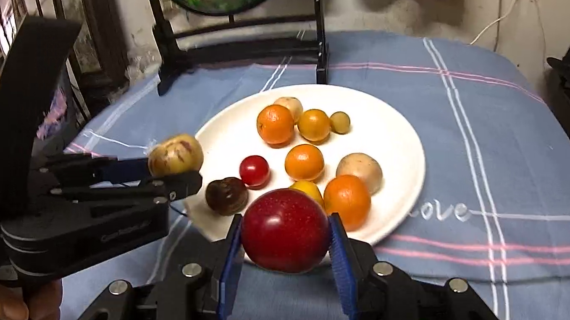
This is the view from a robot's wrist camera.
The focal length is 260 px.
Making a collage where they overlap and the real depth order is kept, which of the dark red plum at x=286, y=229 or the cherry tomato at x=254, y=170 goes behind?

the cherry tomato

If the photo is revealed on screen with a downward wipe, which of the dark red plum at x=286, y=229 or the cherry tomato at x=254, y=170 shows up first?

the cherry tomato

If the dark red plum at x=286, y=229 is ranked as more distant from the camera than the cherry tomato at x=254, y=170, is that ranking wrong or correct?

wrong

